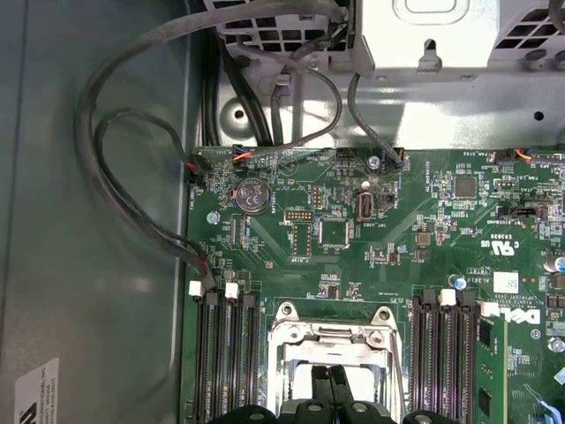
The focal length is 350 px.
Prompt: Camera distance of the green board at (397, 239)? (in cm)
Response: 20.1 cm

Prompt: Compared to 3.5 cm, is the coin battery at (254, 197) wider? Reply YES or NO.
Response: NO

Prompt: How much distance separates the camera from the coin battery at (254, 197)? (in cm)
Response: 20.5 cm

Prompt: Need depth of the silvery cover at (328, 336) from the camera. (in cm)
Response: 19.8 cm

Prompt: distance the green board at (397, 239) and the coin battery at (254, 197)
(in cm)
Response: 8.6 cm

